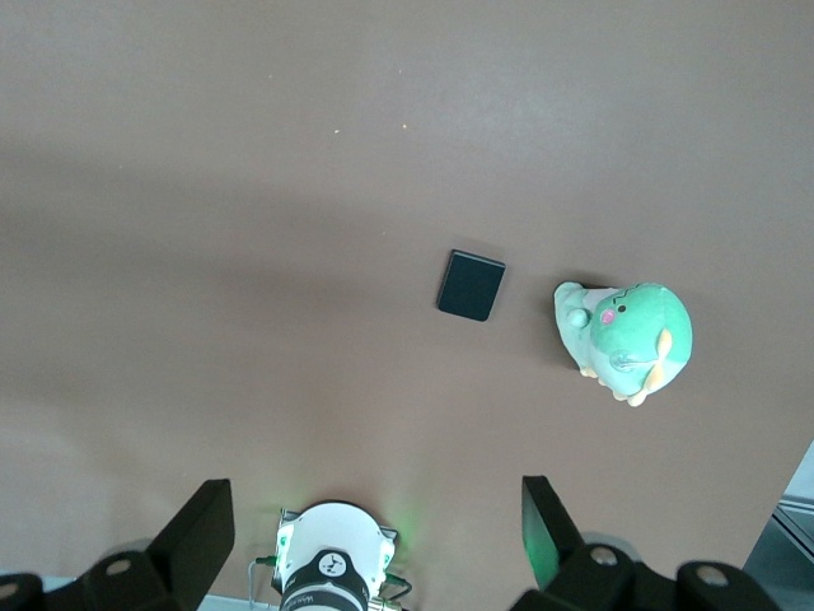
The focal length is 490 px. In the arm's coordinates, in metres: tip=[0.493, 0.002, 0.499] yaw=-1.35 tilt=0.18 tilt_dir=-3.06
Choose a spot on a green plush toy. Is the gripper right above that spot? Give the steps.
Green plush toy: at (626, 336)
Where the gripper would land: (406, 240)
Gap right in the image ≈ 0.230 m
Gap up in the image ≈ -0.076 m
Image right, in the arm's axes = (cos(yaw), sin(yaw)) = (cos(-1.35), sin(-1.35)) = (0.219, -0.976)
Image up, in the arm's axes = (-sin(yaw), cos(yaw)) = (0.976, 0.219)
Move = gap right * image right + gap up * image up = 0.230 * (0.219, -0.976) + (-0.076) * (0.976, 0.219) = (-0.024, -0.241) m
Goal = tip + move = (0.493, 0.002) + (-0.024, -0.241) = (0.469, -0.239) m
Distance to move = sqrt((-0.024)^2 + (-0.241)^2) = 0.242 m
Lined up (within 0.02 m)? 0.242 >= 0.02, so no
